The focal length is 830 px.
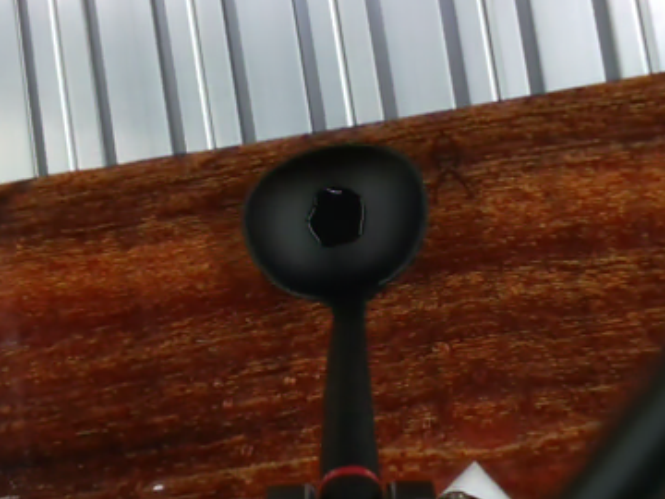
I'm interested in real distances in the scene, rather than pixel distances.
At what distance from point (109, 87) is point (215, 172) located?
3.14 inches

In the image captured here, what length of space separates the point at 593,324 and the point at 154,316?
23.8cm

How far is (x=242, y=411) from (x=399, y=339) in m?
0.094

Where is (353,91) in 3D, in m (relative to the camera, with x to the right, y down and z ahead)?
(0.012, -0.087, 0.467)

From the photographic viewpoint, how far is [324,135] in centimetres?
46.4

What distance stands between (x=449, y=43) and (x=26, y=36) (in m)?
0.244

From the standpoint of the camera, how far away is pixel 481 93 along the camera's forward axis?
1.500 ft

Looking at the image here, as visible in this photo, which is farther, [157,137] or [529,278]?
[157,137]

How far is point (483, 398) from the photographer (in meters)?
0.436

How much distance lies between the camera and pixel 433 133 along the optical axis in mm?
458

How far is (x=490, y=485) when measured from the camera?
0.418 m

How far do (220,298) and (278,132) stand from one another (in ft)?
0.321

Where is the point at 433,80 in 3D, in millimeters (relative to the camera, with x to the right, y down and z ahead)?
(55, -93, 462)

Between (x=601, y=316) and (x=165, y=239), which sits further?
(x=165, y=239)

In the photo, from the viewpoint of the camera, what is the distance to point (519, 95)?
45.4 cm

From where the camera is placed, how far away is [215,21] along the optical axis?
1.581 ft

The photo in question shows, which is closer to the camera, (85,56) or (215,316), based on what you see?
(215,316)

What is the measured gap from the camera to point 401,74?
0.464 metres

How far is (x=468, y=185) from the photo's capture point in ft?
1.481

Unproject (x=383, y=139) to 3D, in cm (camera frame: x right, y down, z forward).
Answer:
(2.8, -6.0, 46.1)

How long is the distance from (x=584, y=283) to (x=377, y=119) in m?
0.143
